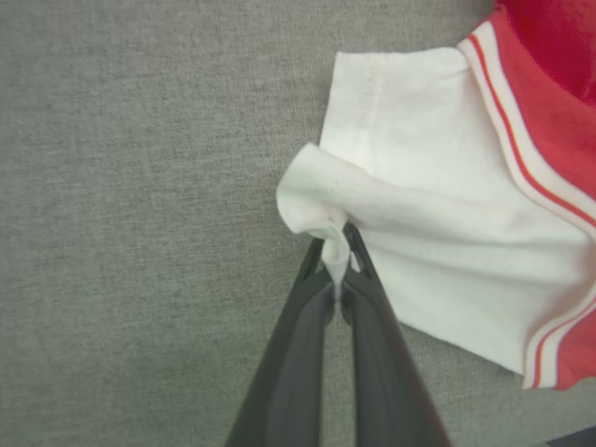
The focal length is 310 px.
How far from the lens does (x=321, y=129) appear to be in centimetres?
11.6

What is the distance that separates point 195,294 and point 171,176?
4.4 centimetres

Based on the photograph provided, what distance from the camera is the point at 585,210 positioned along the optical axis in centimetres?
10.9

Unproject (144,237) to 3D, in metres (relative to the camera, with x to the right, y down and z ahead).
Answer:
(-0.056, 0.005, 0.115)

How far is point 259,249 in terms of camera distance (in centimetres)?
11.7

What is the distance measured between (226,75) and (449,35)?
9.2cm

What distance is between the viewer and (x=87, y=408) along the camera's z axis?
11.9 cm

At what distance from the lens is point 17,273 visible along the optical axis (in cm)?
11.5

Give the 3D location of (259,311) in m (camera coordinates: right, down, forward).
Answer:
(-0.015, 0.033, 0.118)

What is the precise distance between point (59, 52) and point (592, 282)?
0.223m

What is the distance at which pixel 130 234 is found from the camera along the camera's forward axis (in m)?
0.115

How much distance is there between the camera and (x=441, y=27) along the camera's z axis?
0.381 ft

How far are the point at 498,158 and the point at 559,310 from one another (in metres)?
0.068

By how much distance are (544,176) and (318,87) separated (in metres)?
0.099

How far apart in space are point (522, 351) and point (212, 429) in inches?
5.19

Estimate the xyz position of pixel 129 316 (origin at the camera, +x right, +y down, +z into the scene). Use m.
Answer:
(-0.062, 0.034, 0.117)

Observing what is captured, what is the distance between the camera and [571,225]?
110mm

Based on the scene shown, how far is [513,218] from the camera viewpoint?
0.112 m
